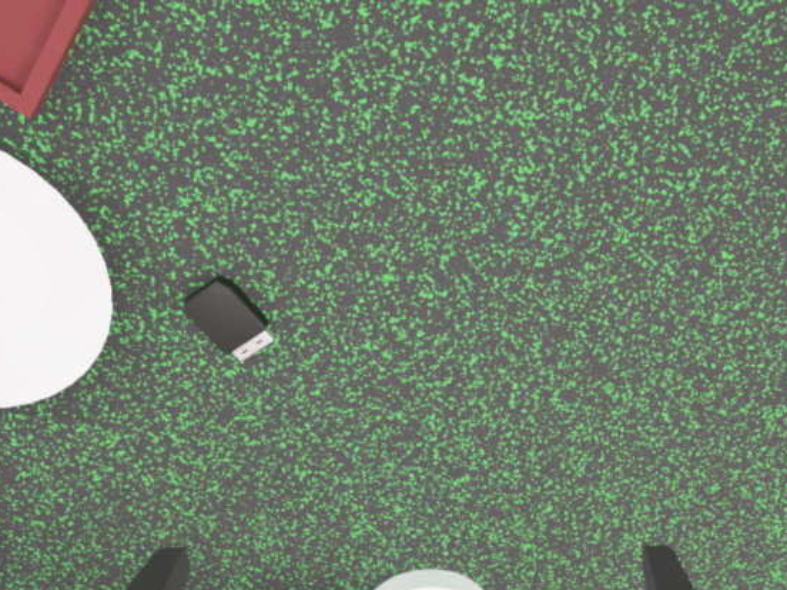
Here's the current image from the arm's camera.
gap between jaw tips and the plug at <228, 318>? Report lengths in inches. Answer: That's about 13.4 in.
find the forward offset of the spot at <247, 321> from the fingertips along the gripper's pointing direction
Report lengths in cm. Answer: Looks like 29.7 cm.
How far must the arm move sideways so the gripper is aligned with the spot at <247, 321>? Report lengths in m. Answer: Maybe 0.116 m to the left.
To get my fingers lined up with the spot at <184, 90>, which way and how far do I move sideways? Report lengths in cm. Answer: Best guess: 12.9 cm to the left.
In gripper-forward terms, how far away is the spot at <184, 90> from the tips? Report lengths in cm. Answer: The spot at <184, 90> is 30.6 cm ahead.
